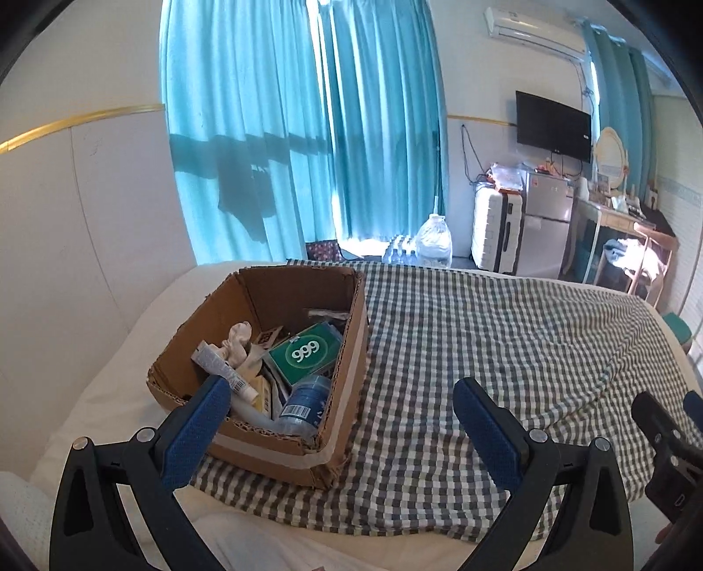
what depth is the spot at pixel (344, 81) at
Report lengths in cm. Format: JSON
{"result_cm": 164.8}
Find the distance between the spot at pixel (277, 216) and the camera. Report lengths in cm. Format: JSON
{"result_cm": 135.6}
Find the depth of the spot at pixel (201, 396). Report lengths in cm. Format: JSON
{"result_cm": 8.3}
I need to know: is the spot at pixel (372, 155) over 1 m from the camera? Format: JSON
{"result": true}
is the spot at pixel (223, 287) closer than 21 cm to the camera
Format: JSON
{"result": false}
